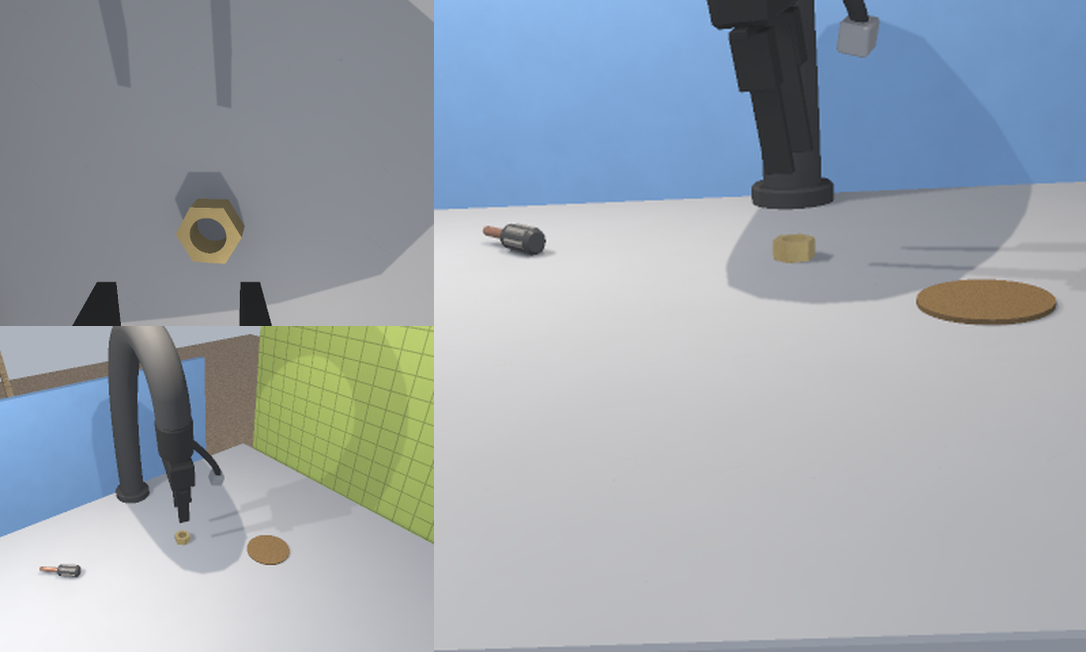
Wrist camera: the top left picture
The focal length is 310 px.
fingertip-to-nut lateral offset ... 0.8 cm right
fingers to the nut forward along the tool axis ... 7.4 cm
